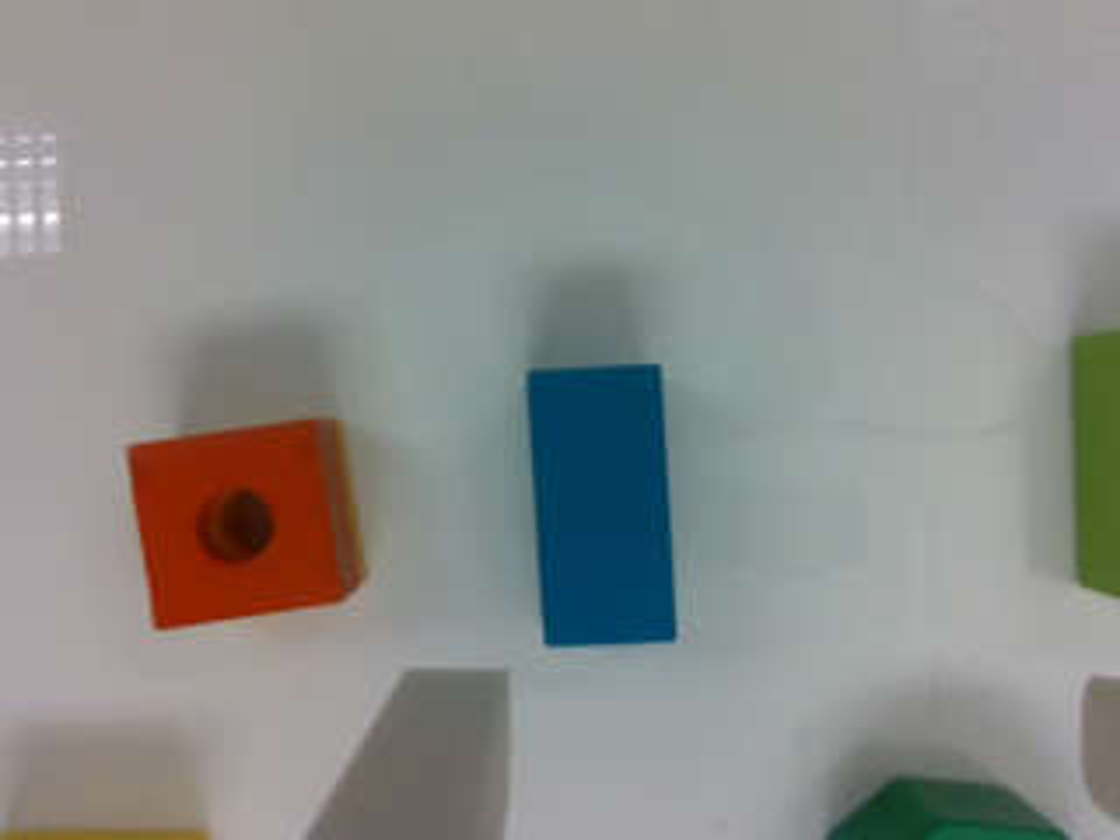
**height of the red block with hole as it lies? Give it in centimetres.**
~3 cm.

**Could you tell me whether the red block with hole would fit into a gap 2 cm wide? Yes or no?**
No.

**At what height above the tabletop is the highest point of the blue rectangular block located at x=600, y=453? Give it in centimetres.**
~3 cm.

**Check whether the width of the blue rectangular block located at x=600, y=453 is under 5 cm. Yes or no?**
Yes.

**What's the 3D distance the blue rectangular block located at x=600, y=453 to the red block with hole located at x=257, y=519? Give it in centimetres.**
~8 cm.

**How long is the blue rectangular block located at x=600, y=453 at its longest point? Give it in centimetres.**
~6 cm.

